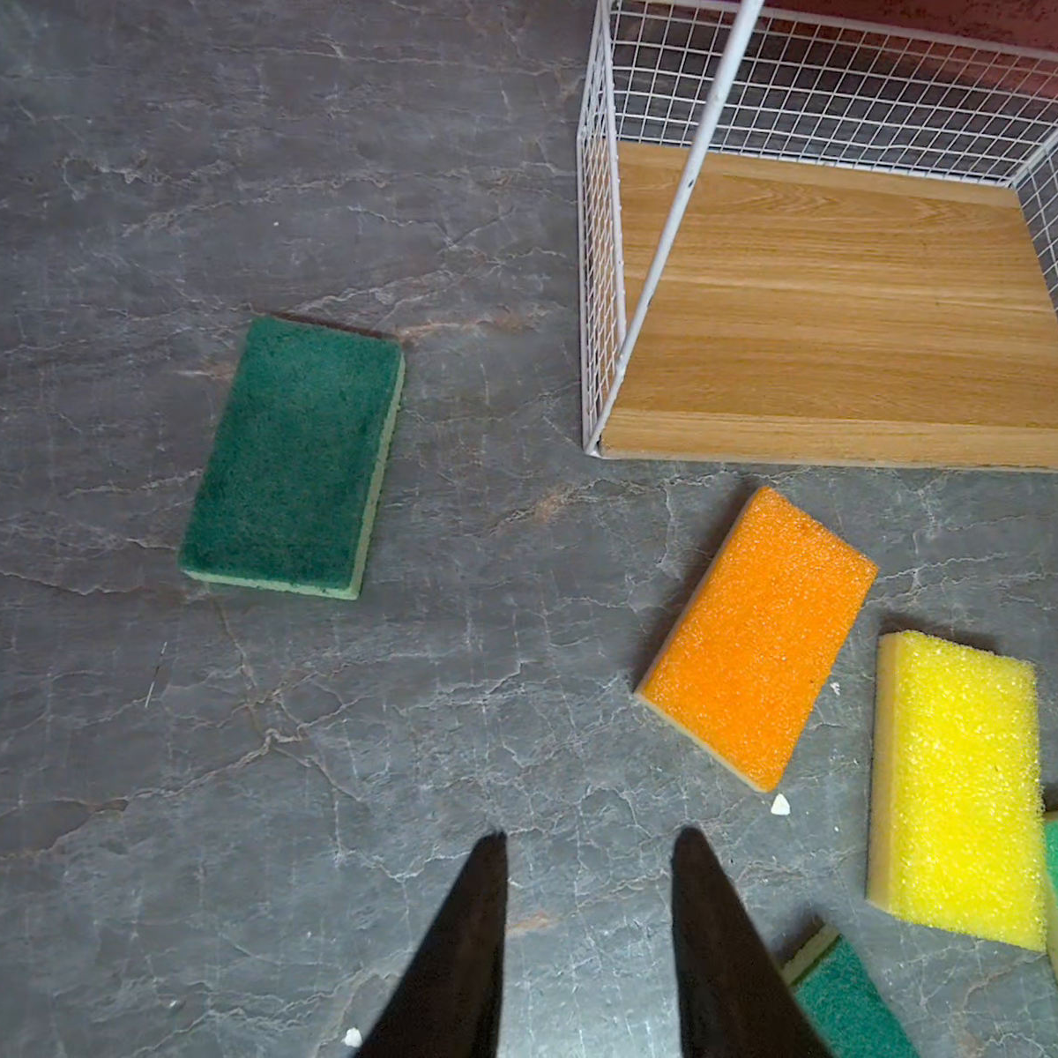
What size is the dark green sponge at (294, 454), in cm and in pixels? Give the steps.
Actual size ≈ 11.8 cm
Edge pixels: (266, 589), (321, 325)
Size in pixels = sqrt((321 - 266)^2 + (589 - 325)^2) = 270 px
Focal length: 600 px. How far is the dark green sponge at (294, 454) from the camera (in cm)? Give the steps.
Depth = focal length * actual size / size in pixels = 600 * 11.8 / 270 = 26.2 cm
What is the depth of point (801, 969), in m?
0.241
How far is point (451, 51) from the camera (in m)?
0.372
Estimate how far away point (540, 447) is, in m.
0.304
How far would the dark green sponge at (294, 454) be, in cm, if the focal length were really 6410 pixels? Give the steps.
Depth = focal length * actual size / size in pixels = 6410 * 11.8 / 270 = 280.1 cm
